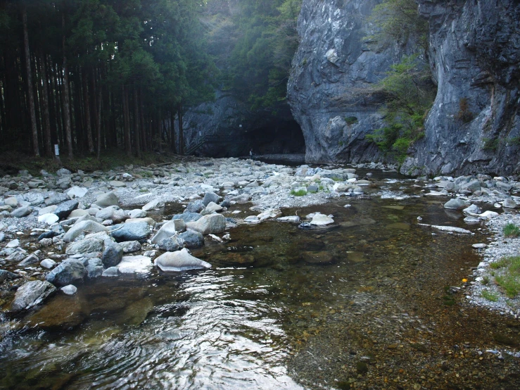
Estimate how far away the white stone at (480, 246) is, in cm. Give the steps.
Endpoints: (471, 246), (487, 246)
True span: about 24.2 cm
Span in pixels = 487 - 471 = 16 px
Focal length: about 350 px
Distance from the camera = focal length * true span / span in pixels = 350 * 24.2 / 16 = 529.4 cm
